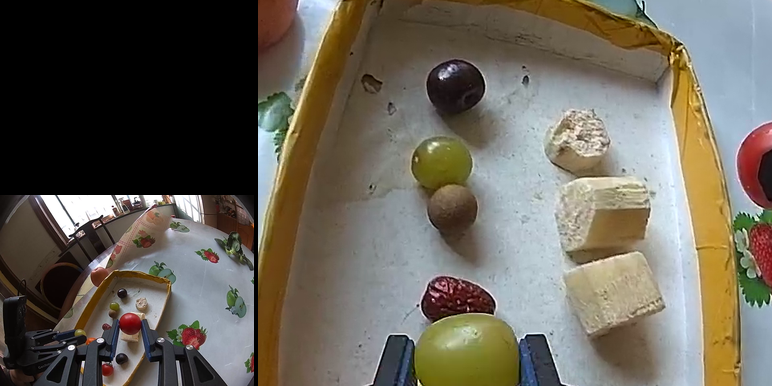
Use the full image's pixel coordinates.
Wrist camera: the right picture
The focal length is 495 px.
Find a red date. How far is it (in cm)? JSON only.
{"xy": [457, 299], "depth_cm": 19.1}
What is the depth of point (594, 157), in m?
0.238
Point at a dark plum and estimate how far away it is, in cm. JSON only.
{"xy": [455, 88], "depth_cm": 22.8}
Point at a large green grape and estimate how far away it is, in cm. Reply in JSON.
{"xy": [467, 360], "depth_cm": 11.3}
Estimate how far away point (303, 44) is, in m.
0.250
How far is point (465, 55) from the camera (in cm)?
26.1
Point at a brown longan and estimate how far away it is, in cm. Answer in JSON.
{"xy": [451, 208], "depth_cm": 20.5}
